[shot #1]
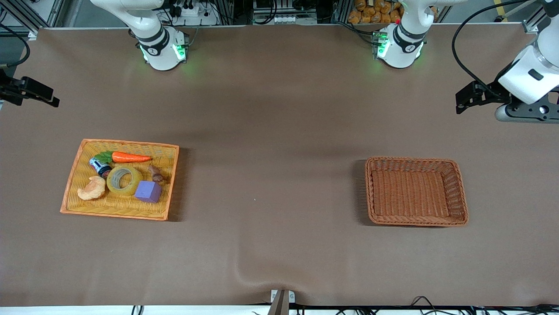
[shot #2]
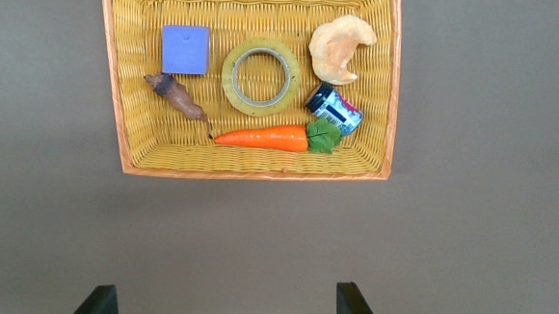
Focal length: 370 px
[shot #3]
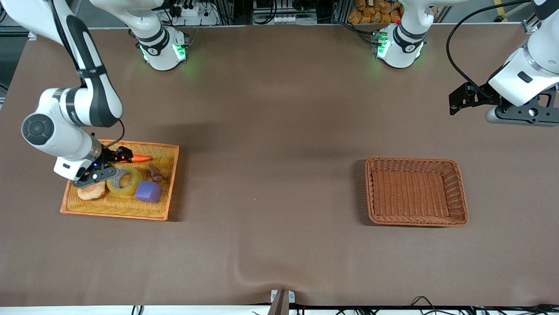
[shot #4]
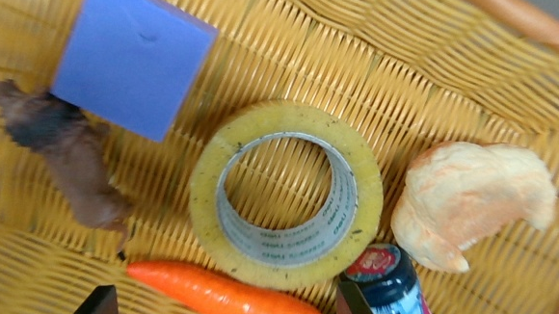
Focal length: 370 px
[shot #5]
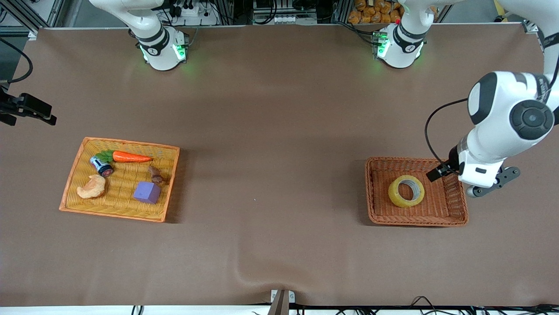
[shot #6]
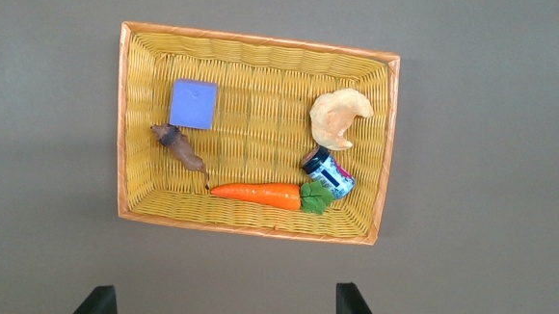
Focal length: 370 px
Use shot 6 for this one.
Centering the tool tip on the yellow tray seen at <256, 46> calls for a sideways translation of 2.0cm to the right.
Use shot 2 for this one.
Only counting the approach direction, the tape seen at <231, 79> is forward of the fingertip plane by 37.6cm.
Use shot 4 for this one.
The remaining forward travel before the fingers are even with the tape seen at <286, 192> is 9.3cm.
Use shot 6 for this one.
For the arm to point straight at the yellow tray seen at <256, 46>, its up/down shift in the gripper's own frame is 16.6cm up.
